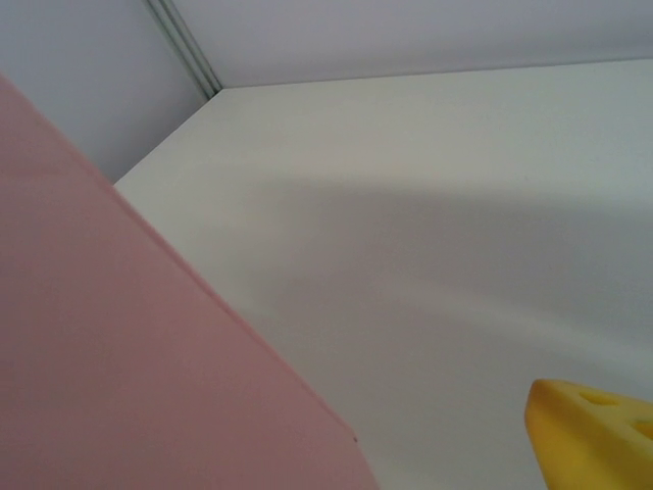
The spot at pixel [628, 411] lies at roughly 7.4 cm from the camera.
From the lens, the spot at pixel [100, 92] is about 66.7 cm away.
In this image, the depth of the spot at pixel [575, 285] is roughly 24.3 cm.
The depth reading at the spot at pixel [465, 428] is 21.5 cm.
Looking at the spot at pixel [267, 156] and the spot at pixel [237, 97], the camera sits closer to the spot at pixel [267, 156].
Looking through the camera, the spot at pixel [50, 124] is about 60.6 cm away.
